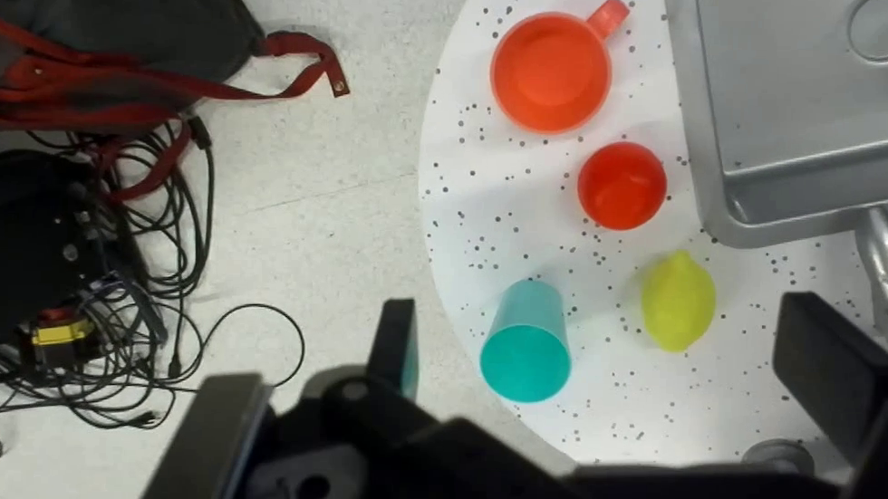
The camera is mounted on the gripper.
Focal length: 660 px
From the viewpoint of this photo, the blue cup near x=525, y=359 is 0.341 m away.
Width-wise, the lemon near x=678, y=301 comes in at 0.046 m.
Edge to edge, the blue cup near x=525, y=359 spans 0.041 m.
